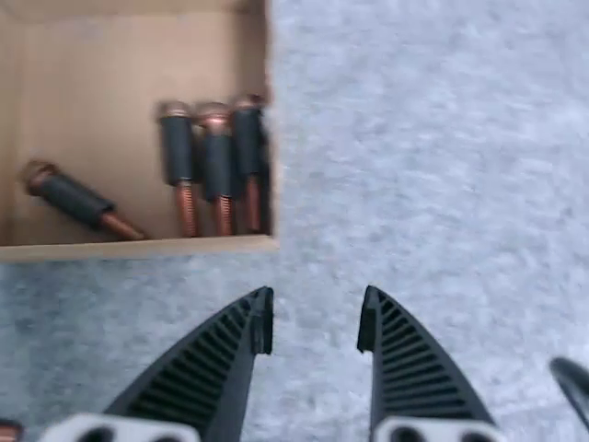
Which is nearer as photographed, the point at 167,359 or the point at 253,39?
the point at 167,359

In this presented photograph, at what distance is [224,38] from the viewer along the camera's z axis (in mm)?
257

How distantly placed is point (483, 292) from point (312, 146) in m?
0.126

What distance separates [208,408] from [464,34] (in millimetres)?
253

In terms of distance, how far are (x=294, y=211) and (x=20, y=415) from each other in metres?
0.190

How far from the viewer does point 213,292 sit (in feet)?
0.771

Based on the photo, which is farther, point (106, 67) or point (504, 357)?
point (106, 67)

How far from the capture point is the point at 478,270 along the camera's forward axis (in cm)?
23.1

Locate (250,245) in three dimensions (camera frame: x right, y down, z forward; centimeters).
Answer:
(-2.7, 1.2, 20.1)

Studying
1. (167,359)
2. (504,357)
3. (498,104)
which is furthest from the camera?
(498,104)

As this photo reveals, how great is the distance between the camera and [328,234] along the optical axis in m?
0.237

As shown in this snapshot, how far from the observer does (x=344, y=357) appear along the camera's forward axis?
227mm

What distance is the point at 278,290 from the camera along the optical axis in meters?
0.234

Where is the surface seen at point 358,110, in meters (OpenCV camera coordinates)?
(0.031, -0.066, 0.247)

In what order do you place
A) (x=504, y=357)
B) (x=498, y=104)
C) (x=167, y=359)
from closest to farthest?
(x=167, y=359) < (x=504, y=357) < (x=498, y=104)

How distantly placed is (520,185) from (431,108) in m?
0.067

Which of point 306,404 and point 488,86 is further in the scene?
point 488,86

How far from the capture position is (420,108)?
0.246 metres

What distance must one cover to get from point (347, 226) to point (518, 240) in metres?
0.095

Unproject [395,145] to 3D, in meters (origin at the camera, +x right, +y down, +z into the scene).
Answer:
(0.052, -0.044, 0.243)

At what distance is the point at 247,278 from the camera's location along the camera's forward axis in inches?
9.27

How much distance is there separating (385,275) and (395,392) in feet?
0.487

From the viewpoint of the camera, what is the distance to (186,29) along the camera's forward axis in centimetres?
25.8
